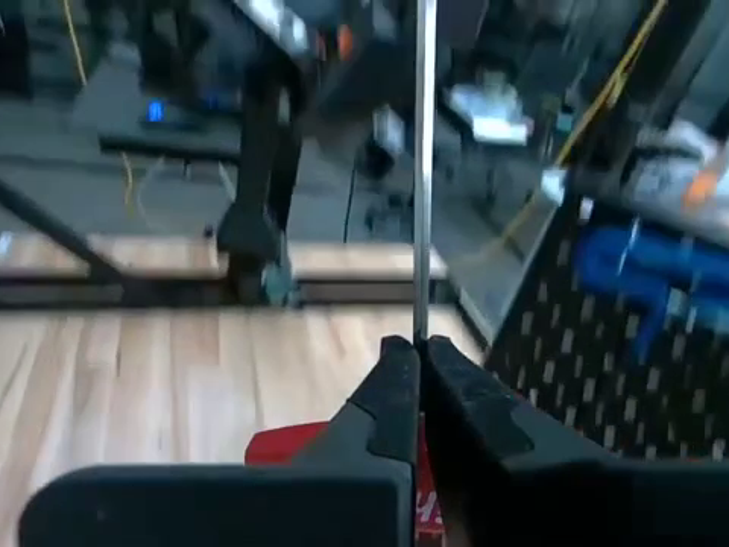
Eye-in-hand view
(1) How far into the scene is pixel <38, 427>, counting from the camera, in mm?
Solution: Estimated at 535 millimeters.
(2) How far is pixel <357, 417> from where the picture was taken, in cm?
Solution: Roughly 6.8 centimeters from the viewpoint.
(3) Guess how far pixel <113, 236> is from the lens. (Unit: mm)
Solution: 2166 millimeters, roughly.
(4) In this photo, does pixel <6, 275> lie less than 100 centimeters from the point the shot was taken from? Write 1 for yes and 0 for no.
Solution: 1
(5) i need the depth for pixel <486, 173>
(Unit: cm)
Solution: 364.6 centimeters, roughly.
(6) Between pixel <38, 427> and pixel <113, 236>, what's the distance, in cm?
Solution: About 182.5 centimeters, straight-line.
